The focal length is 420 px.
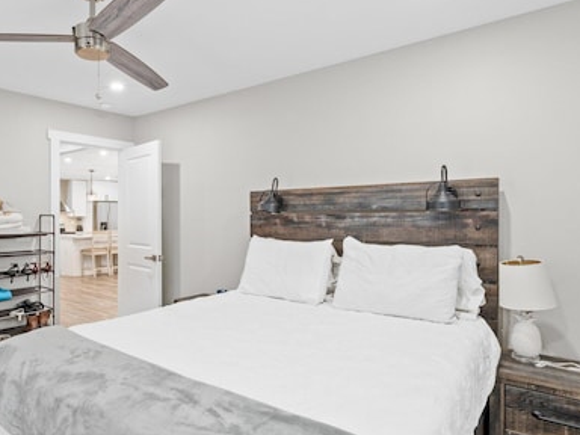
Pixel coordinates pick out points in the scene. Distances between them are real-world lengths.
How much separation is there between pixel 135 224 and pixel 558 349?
3.57 meters

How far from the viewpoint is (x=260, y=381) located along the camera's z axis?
5.00 feet

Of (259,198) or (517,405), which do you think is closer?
(517,405)

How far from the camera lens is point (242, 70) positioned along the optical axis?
3.45 meters

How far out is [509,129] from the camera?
281 cm

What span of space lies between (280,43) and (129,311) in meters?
3.16

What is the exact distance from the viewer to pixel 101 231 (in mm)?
9738

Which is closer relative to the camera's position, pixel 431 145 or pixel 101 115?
pixel 431 145

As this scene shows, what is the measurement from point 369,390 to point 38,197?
363cm

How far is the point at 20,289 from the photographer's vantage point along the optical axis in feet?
11.7

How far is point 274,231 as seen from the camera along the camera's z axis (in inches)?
142

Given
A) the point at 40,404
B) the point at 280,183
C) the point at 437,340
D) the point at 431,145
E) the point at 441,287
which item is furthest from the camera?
the point at 280,183

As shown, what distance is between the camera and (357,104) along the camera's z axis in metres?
3.34

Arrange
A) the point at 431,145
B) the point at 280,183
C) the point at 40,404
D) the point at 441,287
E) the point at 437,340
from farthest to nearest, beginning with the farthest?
the point at 280,183, the point at 431,145, the point at 441,287, the point at 437,340, the point at 40,404

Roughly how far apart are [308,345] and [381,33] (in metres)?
2.07

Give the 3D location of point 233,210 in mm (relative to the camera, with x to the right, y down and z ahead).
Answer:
(-560, -66, 3984)

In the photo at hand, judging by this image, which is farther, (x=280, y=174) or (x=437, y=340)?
(x=280, y=174)

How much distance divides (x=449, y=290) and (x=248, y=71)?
2.23 meters

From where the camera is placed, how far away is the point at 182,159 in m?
4.39

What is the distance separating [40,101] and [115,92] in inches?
31.1

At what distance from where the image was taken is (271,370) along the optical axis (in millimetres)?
1640

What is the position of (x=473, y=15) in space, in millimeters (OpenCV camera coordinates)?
(1056, -1203, 2747)

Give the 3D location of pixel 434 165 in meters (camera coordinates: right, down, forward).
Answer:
(0.93, -0.35, 3.04)
